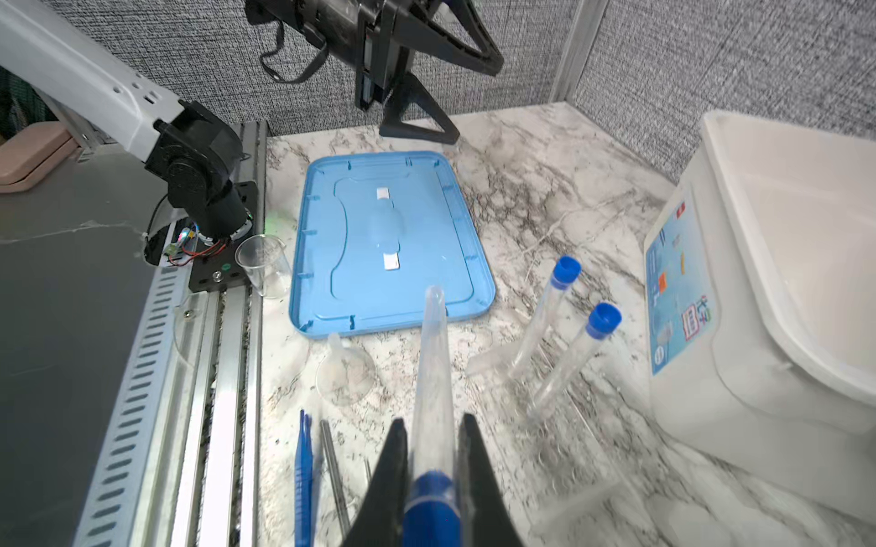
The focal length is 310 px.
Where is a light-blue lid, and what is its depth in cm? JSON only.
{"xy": [354, 295], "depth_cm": 37.4}
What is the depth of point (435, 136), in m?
0.31
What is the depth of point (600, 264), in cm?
43.0
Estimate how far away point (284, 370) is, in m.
0.32
